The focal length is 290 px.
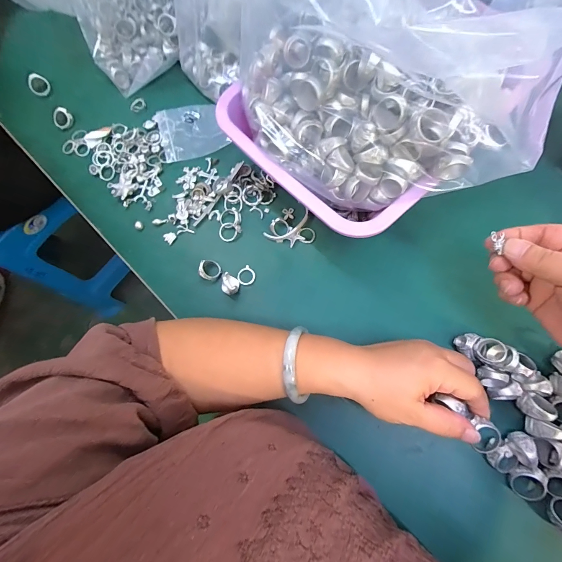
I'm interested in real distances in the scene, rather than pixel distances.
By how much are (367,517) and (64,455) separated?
0.194 meters

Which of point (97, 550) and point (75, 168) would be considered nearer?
point (97, 550)

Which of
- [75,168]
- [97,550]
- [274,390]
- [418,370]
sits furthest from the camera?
[75,168]

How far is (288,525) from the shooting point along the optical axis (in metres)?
0.169

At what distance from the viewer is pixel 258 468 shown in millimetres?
191

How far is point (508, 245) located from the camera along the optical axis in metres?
0.228

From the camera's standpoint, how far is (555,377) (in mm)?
278

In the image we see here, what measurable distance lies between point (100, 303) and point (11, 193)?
0.471 m

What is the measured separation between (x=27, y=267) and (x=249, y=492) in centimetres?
86.4

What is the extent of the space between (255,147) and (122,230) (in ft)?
0.649

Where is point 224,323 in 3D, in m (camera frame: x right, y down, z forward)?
(-0.055, 0.041, 0.289)

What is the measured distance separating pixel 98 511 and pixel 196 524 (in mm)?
47

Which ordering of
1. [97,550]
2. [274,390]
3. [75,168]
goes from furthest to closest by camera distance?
[75,168] > [274,390] > [97,550]

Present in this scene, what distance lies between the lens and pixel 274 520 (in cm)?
16.8

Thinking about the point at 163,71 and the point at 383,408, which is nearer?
the point at 383,408

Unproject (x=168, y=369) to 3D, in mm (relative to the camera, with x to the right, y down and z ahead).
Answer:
(-93, 74, 244)

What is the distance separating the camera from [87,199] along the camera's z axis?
38.7 centimetres

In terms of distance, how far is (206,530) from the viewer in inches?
5.93

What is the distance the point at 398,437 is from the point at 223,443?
0.183m

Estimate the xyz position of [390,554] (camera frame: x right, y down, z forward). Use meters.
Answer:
(0.069, 0.171, 0.184)

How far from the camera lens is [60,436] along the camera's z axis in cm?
16.0

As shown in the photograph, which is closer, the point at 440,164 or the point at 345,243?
the point at 440,164

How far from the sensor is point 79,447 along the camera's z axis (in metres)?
0.160
